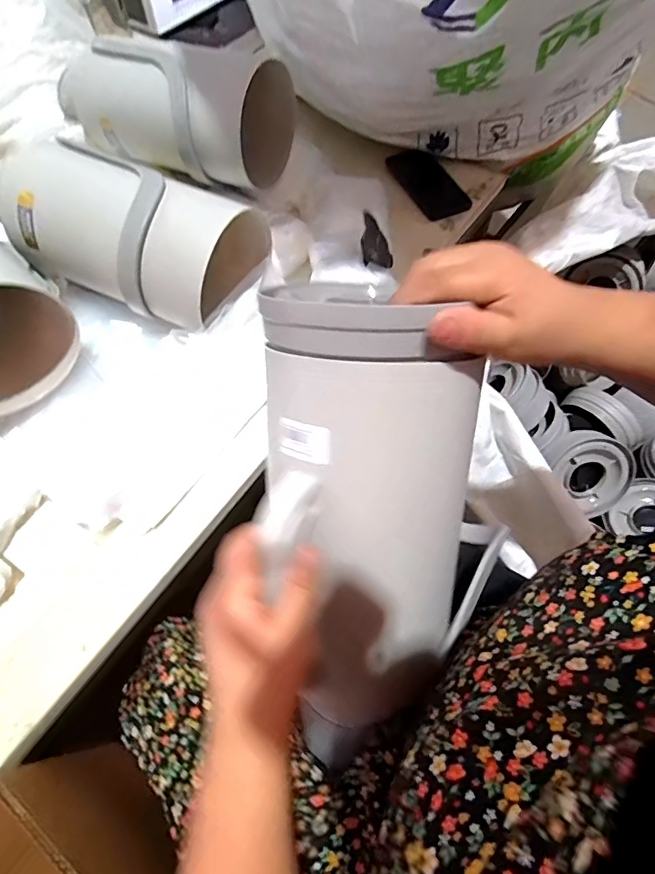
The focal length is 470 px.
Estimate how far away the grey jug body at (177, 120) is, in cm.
67.6
